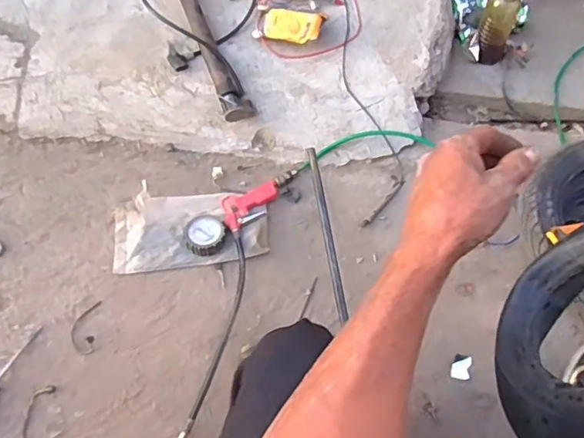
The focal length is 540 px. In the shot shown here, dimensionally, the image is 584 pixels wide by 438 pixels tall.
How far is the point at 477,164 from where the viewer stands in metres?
0.40

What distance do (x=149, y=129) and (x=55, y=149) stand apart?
0.567 ft

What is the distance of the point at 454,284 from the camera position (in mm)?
975

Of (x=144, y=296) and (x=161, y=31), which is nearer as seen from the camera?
(x=144, y=296)

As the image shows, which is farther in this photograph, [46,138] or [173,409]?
[46,138]

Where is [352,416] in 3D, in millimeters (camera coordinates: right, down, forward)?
(40, 124, 345)

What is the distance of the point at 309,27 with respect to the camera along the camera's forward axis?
1.10 meters

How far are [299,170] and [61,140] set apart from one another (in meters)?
0.46

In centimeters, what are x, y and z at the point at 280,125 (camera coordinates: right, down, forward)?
(-1.9, -19.4, 111.9)

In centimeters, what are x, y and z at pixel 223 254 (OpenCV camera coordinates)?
(-11.6, 6.1, 98.7)

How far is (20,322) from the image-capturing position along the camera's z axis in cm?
95.2

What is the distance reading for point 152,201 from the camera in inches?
41.42

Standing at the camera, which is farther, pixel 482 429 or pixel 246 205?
pixel 246 205

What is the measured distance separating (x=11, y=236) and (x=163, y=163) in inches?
11.17

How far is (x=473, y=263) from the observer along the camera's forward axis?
3.257ft

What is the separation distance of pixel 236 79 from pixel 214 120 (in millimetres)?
97

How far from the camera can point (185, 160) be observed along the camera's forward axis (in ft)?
3.64

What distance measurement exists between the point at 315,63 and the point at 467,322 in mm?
616

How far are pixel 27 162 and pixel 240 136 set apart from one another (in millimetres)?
395

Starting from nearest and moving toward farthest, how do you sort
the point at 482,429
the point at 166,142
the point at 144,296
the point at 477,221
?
the point at 477,221
the point at 482,429
the point at 144,296
the point at 166,142

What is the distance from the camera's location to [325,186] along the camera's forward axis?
3.577ft

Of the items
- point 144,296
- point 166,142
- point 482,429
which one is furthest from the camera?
point 166,142

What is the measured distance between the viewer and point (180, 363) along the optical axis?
90.5 cm
